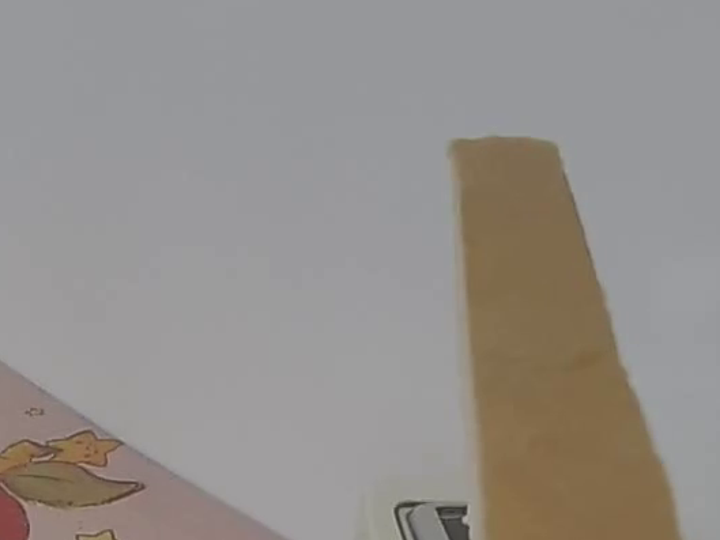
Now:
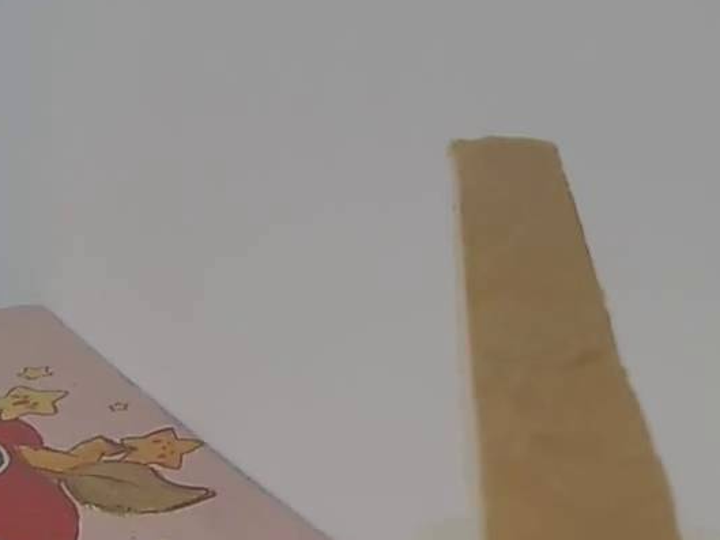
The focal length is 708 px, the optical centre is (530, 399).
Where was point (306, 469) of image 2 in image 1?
[231, 460]
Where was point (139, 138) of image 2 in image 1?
[55, 161]
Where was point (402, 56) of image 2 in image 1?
[323, 118]
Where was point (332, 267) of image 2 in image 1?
[258, 288]
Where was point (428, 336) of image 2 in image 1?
[345, 346]
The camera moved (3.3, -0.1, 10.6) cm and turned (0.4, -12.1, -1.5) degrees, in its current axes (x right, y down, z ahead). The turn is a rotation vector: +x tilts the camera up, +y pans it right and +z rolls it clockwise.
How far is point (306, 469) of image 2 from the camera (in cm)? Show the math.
Same point in image 1: (231, 460)
Lens distortion: too large to triangulate
Depth by eye ≈ 48.6 cm
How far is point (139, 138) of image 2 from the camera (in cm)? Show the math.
Same point in image 1: (55, 161)
Lens distortion: too large to triangulate
Depth by eye ≈ 57.2 cm
